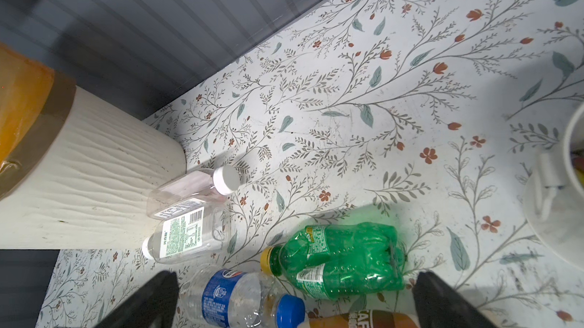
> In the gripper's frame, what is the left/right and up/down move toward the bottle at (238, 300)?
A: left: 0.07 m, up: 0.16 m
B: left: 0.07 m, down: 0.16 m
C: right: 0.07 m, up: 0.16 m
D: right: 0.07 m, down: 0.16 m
B
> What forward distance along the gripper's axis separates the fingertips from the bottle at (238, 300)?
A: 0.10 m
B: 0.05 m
A
